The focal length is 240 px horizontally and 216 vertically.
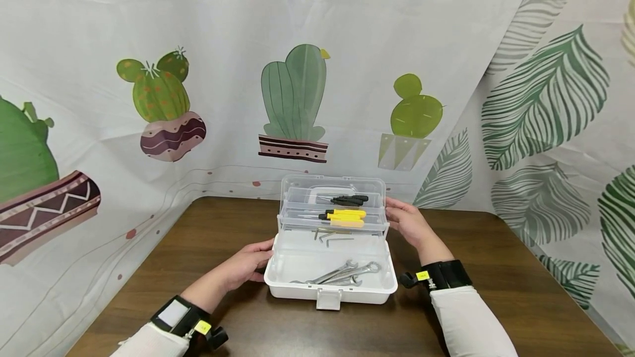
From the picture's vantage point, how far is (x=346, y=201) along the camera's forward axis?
22.45 inches

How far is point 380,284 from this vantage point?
537mm

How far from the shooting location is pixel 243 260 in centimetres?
46.0

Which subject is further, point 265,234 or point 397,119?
point 265,234

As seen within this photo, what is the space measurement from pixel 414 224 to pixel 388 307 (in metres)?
0.202

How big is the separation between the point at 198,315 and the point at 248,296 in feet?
0.397

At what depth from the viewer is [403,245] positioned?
65.3cm

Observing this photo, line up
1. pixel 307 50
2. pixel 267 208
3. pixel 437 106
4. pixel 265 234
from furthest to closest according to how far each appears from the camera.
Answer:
pixel 267 208
pixel 265 234
pixel 437 106
pixel 307 50

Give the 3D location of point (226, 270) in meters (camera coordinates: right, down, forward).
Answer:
(-0.179, 0.191, 0.445)

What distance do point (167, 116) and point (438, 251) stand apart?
0.659 meters

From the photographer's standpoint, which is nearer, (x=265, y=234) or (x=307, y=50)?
(x=307, y=50)

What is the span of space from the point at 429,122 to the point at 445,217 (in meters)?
0.335

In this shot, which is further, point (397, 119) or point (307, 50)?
point (397, 119)

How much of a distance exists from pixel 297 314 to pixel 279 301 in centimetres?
4.8

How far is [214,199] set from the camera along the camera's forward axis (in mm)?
785

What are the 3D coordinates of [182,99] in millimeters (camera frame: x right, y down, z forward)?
(-318, -201, 541)

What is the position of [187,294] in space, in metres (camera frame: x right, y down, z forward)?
(-0.232, 0.222, 0.410)

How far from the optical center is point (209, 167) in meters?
0.696

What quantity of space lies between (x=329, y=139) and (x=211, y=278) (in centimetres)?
43.3

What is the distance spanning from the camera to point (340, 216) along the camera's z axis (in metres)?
0.520

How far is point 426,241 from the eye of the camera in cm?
49.2

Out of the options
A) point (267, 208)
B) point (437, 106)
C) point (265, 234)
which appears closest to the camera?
point (437, 106)

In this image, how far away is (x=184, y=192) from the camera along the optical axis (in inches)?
28.57
